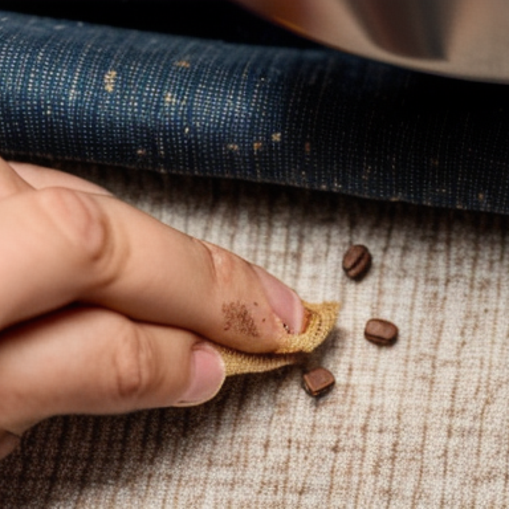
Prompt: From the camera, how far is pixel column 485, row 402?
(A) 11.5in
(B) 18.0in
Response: A

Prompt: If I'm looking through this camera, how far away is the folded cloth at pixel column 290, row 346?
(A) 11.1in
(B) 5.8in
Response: A

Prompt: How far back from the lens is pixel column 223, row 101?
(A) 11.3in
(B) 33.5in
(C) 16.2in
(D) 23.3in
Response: A

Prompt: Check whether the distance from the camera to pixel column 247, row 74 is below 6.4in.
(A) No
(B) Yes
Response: A

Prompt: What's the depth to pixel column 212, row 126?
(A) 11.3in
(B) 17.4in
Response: A

